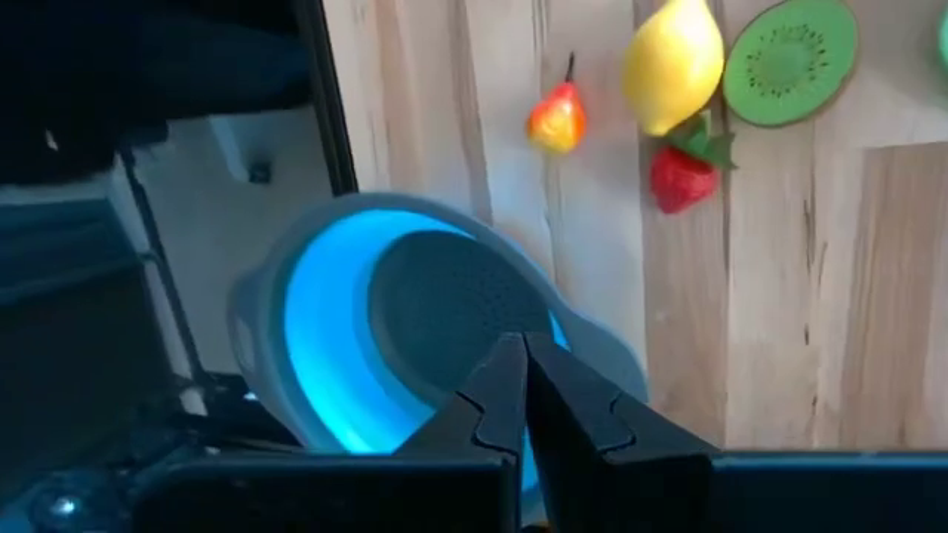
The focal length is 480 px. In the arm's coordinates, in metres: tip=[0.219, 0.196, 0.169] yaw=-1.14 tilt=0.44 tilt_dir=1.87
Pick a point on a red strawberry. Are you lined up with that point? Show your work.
Red strawberry: at (683, 175)
Going straight down, the gripper lands at: (638, 211)
Offset right in the picture ≈ 0.022 m
Offset up in the picture ≈ 0.023 m
Picture right, in the arm's axes = (cos(yaw), sin(yaw)) = (cos(-1.14), sin(-1.14)) = (0.418, -0.909)
Picture up, in the arm's axes = (-sin(yaw), cos(yaw)) = (0.909, 0.418)
Move = offset right · picture right + offset up · picture up = 0.022 · (0.418, -0.909) + 0.023 · (0.909, 0.418) = (0.030, -0.010) m
Goal = tip + move = (0.219, 0.196) + (0.030, -0.010) = (0.249, 0.186) m
Length of the move = √(0.030² + (-0.010)²) = 0.032 m
Lined up (within 0.02 m)? 0.032 ≥ 0.02, so no
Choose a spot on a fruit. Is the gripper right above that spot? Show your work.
Fruit: at (791, 61)
Going straight down, the gripper lands at: (638, 211)
Offset right in the picture ≈ 0.058 m
Offset up in the picture ≈ 0.071 m
Picture right, in the arm's axes = (cos(yaw), sin(yaw)) = (cos(-1.14), sin(-1.14)) = (0.418, -0.909)
Picture up, in the arm's axes = (-sin(yaw), cos(yaw)) = (0.909, 0.418)
Move = offset right · picture right + offset up · picture up = 0.058 · (0.418, -0.909) + 0.071 · (0.909, 0.418) = (0.089, -0.023) m
Goal = tip + move = (0.219, 0.196) + (0.089, -0.023) = (0.308, 0.173) m
Length of the move = √(0.089² + (-0.023)²) = 0.092 m
Lined up (within 0.02 m)? 0.092 ≥ 0.02, so no
